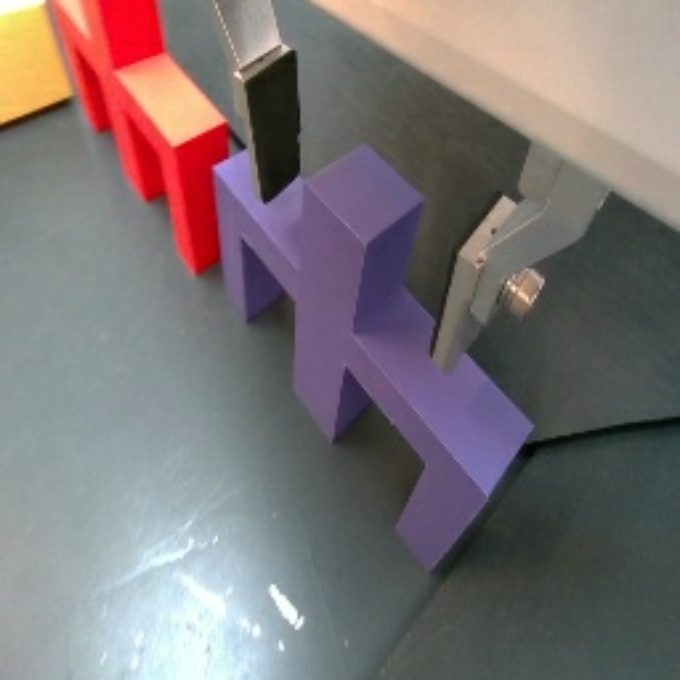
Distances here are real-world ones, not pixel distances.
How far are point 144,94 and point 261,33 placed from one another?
102 millimetres

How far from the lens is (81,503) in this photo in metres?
0.183

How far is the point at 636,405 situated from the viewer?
18.3cm

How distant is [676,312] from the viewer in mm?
177

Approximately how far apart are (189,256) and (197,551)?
0.126 m

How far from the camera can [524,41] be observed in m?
0.063

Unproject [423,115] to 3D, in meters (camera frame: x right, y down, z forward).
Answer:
(0.051, -0.095, 0.233)

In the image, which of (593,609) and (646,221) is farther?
(646,221)

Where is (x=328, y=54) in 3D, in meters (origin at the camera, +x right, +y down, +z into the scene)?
(-0.003, -0.137, 0.264)

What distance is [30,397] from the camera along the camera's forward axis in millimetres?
204

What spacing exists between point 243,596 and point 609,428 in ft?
0.583

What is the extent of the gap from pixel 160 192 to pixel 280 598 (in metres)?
0.211

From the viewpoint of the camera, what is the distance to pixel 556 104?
0.062 meters

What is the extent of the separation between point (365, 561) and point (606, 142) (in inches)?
6.26

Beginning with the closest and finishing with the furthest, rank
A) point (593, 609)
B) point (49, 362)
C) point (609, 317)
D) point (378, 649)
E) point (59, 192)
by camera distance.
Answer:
point (593, 609) < point (378, 649) < point (609, 317) < point (49, 362) < point (59, 192)

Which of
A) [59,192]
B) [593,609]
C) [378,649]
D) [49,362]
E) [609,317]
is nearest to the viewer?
[593,609]

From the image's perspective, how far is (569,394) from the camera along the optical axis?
19.6 cm

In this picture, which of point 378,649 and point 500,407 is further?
point 378,649

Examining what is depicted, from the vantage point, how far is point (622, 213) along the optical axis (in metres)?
0.187

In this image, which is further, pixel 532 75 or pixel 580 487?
pixel 580 487

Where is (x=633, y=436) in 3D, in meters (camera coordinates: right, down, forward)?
(0.137, 0.033, 0.187)

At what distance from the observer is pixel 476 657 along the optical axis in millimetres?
145

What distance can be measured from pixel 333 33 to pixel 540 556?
0.247 m
